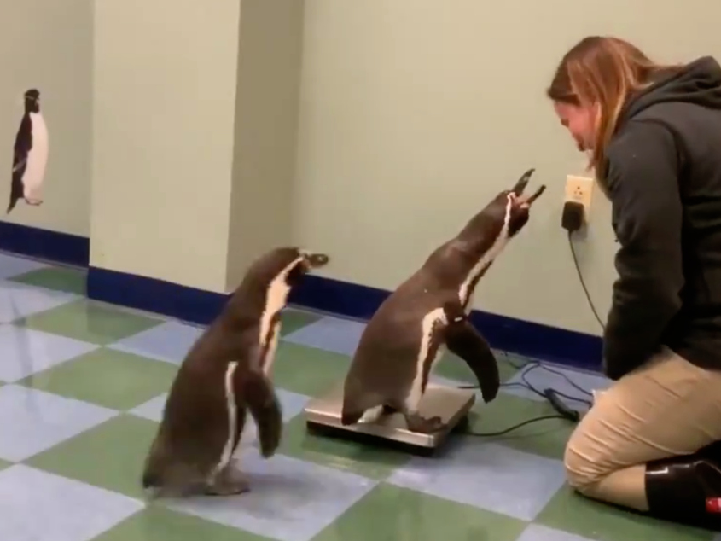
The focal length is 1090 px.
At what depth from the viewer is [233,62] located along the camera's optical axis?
9.61 feet

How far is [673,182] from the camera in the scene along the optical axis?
1.95 metres

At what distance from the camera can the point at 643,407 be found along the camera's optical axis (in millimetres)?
2123

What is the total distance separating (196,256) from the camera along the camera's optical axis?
3095 millimetres

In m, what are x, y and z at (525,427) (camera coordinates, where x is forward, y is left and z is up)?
(2.55, -0.39, -0.37)

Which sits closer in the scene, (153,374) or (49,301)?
(153,374)

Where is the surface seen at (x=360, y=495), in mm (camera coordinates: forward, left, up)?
(2147, 0, -444)

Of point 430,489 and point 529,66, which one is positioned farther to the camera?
point 529,66

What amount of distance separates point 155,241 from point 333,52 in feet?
2.46

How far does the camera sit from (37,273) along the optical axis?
137 inches

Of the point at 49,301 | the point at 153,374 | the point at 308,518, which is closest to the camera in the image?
the point at 308,518

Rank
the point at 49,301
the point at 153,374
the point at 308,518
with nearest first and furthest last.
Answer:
the point at 308,518, the point at 153,374, the point at 49,301

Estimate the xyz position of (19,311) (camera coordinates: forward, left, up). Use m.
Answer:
(3.09, 0.97, -0.11)

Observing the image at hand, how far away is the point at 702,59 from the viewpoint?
2088 millimetres

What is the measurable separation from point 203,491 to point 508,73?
4.75 ft

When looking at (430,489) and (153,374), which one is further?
(153,374)

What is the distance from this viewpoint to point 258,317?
2070 mm

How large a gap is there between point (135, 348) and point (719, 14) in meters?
1.72

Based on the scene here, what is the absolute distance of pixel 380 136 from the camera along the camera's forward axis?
312 centimetres

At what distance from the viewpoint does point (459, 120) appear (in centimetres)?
300

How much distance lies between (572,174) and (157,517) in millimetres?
1473

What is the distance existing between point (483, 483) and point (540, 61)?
1205mm

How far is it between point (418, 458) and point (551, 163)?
3.22 ft
